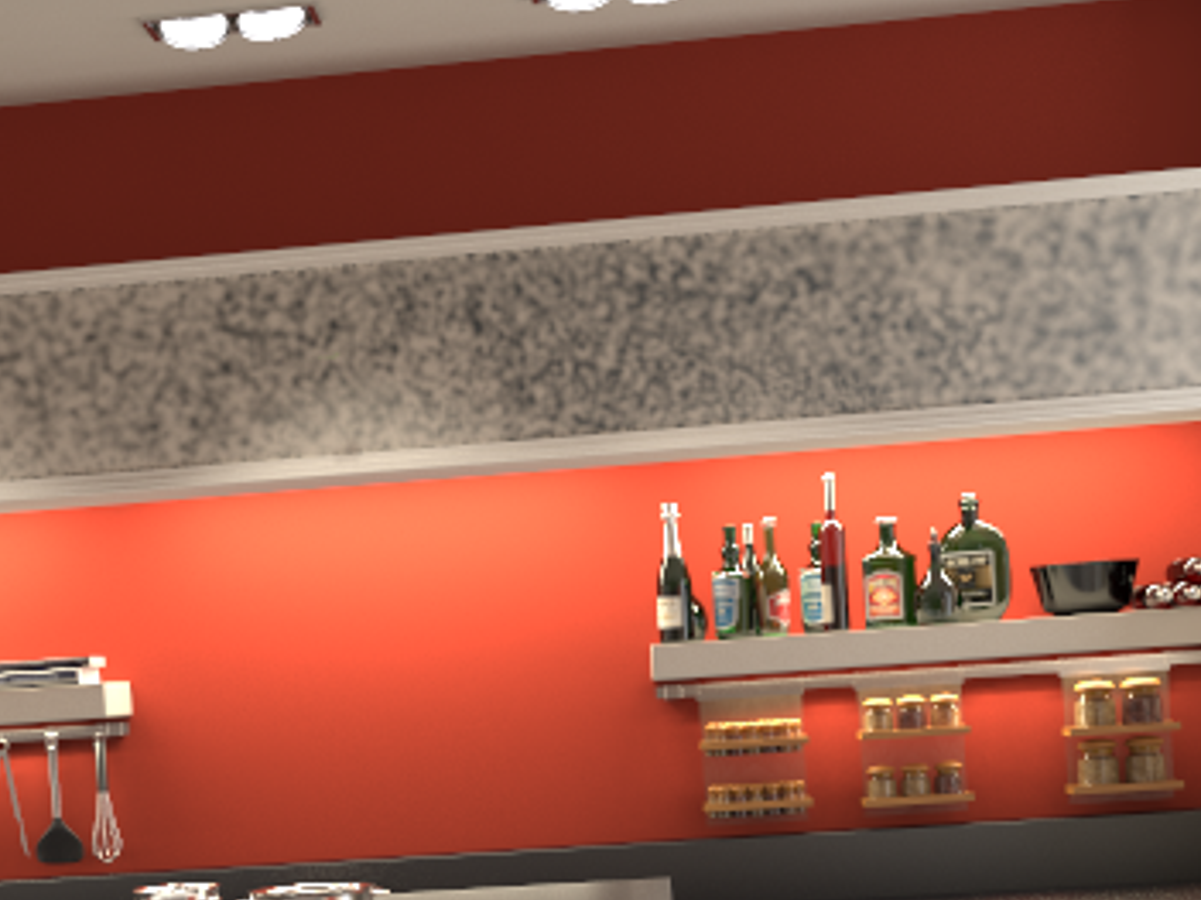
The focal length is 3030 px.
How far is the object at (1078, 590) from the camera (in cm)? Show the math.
Endpoints: (1034, 580), (1137, 572)
Actual size: about 24.3 cm
Size in the image = sqrt((1137 - 1034)^2 + (580 - 572)^2) = 103 px
Depth = focal length * actual size / size in the image = 3030 * 24.3 / 103 = 714.8 cm
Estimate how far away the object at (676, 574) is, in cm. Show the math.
Endpoints: (673, 502), (673, 643)
Actual size: about 33.1 cm
Size in the image = 643 - 502 = 141 px
Depth = focal length * actual size / size in the image = 3030 * 33.1 / 141 = 711.3 cm
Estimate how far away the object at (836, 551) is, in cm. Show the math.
Endpoints: (820, 474), (848, 632)
Actual size: about 37.5 cm
Size in the image = sqrt((848 - 820)^2 + (632 - 474)^2) = 160 px
Depth = focal length * actual size / size in the image = 3030 * 37.5 / 160 = 710.2 cm
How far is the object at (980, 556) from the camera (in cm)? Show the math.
Endpoints: (968, 491), (982, 619)
Actual size: about 30.2 cm
Size in the image = sqrt((982 - 968)^2 + (619 - 491)^2) = 129 px
Depth = focal length * actual size / size in the image = 3030 * 30.2 / 129 = 709.3 cm
